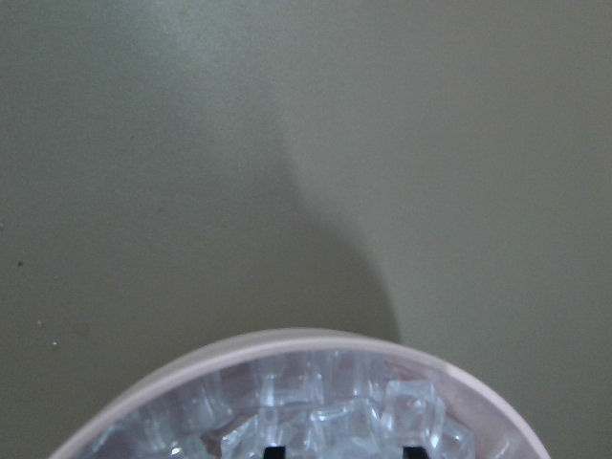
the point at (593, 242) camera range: 10.4 inches.
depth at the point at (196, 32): 8.1 inches.
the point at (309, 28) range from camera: 8.5 inches.
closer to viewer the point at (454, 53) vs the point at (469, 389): The point at (469, 389).
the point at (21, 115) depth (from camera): 7.6 inches.
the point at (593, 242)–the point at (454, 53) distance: 5.5 inches.
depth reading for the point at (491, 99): 9.5 inches.
